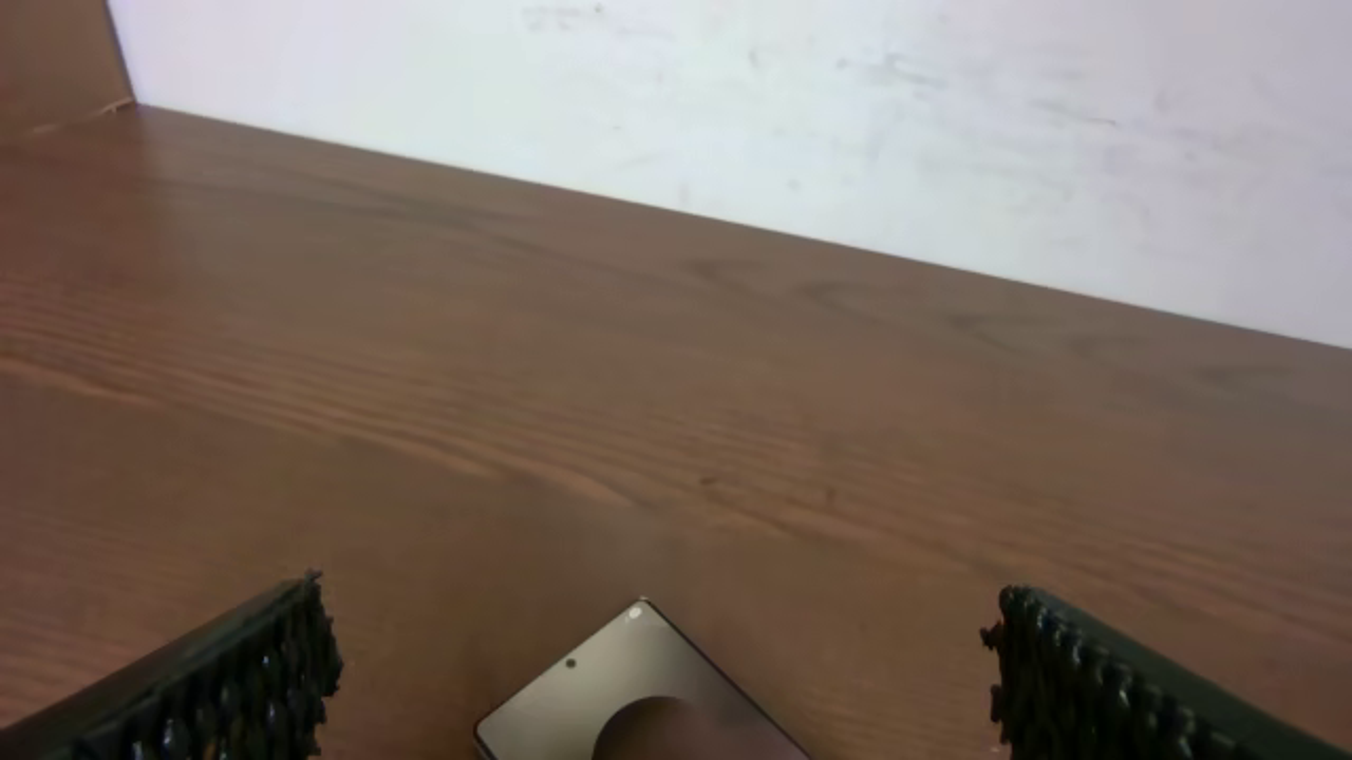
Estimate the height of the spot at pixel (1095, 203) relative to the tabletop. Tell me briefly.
Its height is 78 millimetres.
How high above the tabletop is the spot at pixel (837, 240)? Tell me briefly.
Its height is 0 millimetres.
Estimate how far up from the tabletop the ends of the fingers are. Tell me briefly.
The drop is 151 millimetres.
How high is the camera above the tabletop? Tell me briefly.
It's 233 millimetres up.
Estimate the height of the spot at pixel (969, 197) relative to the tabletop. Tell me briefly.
Its height is 61 millimetres.
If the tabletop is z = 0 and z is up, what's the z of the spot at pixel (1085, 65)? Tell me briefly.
Its height is 175 millimetres.
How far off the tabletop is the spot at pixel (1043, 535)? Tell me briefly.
It's 0 millimetres up.
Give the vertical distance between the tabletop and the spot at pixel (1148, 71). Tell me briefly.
It's 180 millimetres up.
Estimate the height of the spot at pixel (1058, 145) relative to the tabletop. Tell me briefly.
It's 116 millimetres up.
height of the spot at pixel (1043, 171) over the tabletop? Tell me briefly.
It's 94 millimetres up.
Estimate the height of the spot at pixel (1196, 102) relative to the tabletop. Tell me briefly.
Its height is 166 millimetres.
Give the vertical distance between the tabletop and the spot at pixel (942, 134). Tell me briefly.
It's 106 millimetres up.
